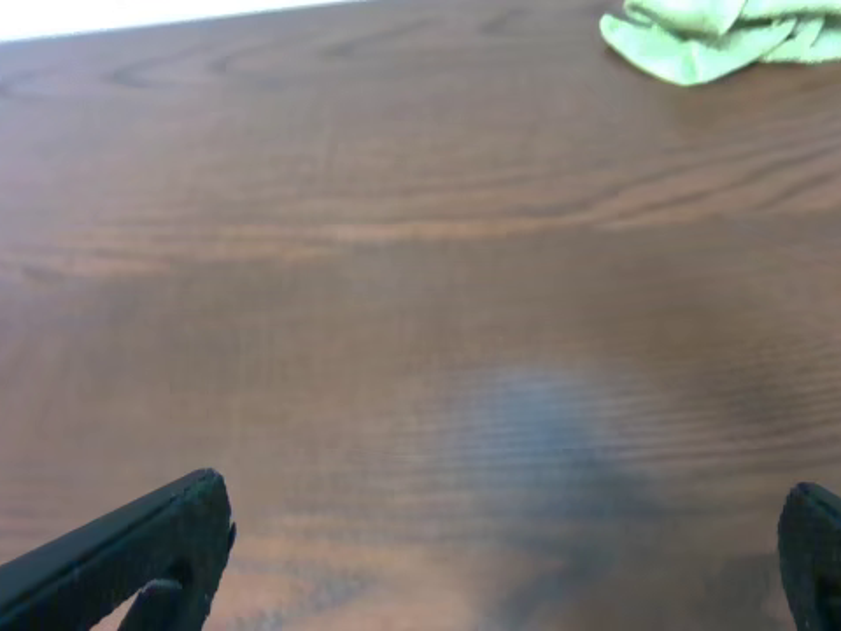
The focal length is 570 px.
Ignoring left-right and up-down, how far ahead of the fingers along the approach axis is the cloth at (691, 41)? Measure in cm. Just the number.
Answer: 38.2
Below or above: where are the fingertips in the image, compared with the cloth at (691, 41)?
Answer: below
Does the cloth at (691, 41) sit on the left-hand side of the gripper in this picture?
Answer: no
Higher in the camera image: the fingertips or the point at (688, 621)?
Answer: the fingertips
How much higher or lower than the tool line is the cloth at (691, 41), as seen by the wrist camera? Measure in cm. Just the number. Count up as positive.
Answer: +8.0
